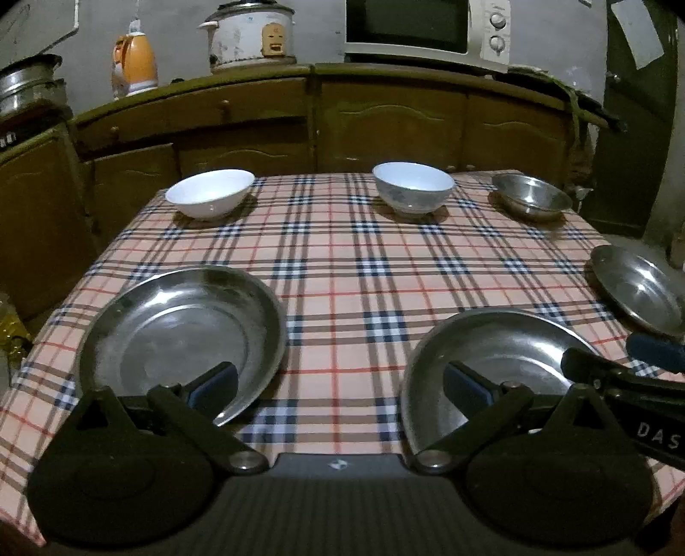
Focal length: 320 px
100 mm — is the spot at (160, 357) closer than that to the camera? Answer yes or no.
No

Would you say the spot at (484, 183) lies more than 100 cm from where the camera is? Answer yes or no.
No

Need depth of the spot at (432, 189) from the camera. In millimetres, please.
~508 mm

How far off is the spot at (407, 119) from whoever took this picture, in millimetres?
~714 mm

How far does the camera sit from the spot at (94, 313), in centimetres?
~30.0 cm

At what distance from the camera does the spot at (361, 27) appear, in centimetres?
~62.3 cm

